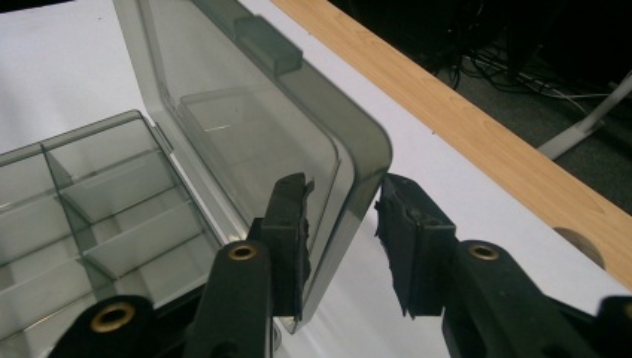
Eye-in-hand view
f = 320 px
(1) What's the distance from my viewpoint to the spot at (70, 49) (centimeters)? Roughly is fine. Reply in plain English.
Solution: From the viewpoint of this photo, the spot at (70, 49) is 34 centimeters away.
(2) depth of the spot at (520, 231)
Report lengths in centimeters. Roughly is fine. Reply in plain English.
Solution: The spot at (520, 231) is at a depth of 25 centimeters.
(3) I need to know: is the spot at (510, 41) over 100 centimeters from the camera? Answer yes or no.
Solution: Yes.
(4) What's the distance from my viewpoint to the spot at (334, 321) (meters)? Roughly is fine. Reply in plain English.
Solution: The spot at (334, 321) has a depth from the camera of 0.21 meters.
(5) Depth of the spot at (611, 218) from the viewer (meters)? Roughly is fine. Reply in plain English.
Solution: From where the picture was taken, the spot at (611, 218) is about 0.29 meters away.
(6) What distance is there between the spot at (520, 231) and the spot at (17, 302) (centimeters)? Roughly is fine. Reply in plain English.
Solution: The Euclidean distance from the spot at (520, 231) to the spot at (17, 302) measures 33 centimeters.
